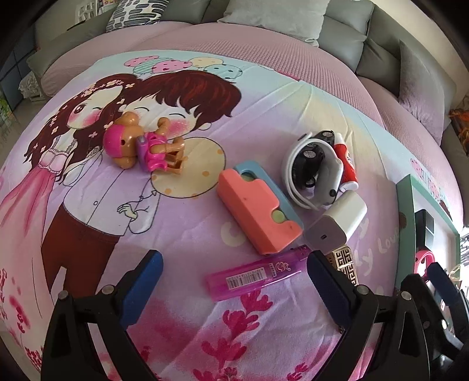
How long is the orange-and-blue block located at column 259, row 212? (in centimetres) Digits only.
6.7

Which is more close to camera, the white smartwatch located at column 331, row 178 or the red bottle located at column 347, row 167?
white smartwatch

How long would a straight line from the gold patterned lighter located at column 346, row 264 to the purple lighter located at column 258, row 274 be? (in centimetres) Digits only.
7.6

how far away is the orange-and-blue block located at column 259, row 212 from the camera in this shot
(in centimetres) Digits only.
12.0

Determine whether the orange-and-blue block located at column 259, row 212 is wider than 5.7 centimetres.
No

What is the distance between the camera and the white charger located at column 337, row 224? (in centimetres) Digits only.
10.4

